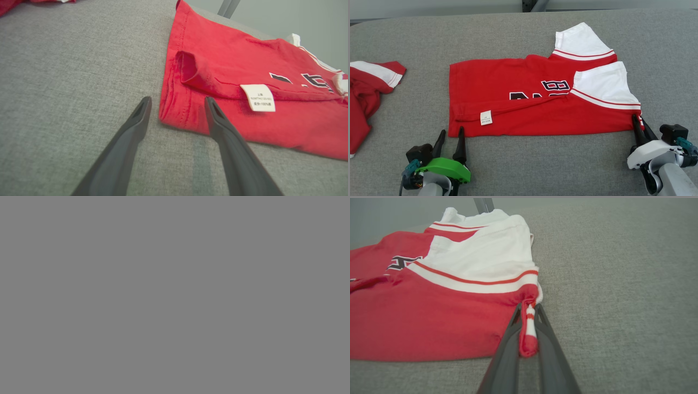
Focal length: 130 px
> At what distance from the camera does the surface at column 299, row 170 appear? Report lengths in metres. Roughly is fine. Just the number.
0.11
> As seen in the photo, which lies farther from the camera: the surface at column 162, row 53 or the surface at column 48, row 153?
surface at column 162, row 53
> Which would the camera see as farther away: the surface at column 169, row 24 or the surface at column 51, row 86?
surface at column 169, row 24
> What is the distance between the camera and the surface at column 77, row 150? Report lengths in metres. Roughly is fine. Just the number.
0.08
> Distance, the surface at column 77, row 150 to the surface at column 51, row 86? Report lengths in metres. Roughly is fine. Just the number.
0.05
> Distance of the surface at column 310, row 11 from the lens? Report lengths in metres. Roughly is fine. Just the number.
0.54
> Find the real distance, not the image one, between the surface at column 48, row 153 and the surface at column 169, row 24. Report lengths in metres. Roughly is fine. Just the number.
0.18
